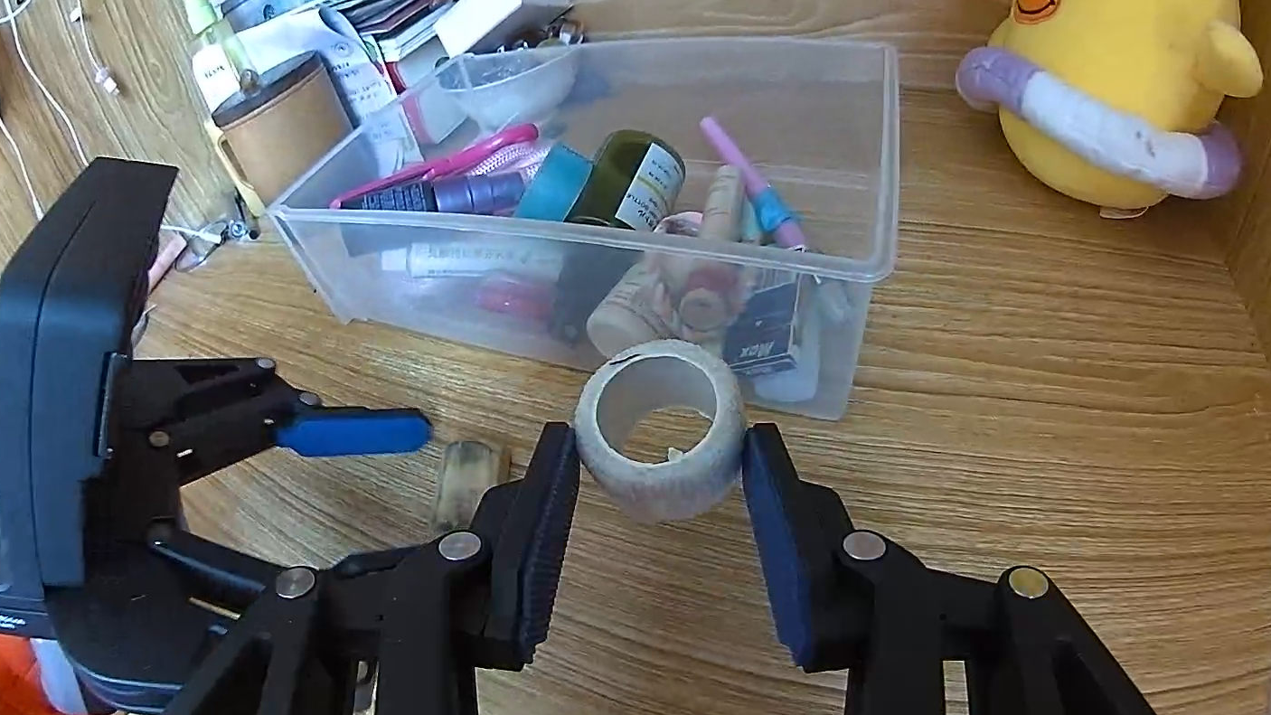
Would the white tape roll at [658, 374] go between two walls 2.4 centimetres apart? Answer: No.
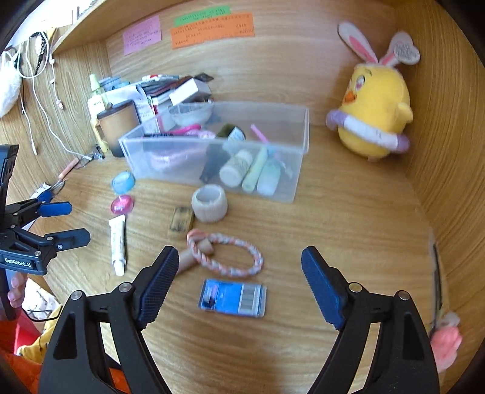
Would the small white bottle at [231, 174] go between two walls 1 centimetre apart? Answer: No.
